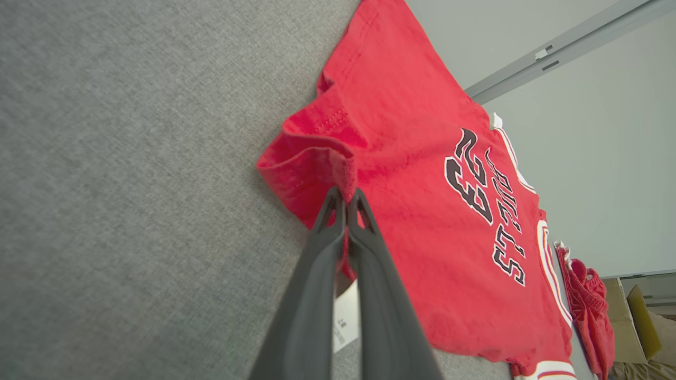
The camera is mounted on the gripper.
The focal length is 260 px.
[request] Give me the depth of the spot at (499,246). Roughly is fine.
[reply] Approximately 0.24 m.
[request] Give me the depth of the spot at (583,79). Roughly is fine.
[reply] Approximately 0.63 m.
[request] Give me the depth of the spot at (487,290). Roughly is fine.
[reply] Approximately 0.20 m.
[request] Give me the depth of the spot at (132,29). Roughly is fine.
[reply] Approximately 0.10 m.
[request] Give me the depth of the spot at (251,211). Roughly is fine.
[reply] Approximately 0.11 m.
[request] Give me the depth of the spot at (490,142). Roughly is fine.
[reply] Approximately 0.32 m.
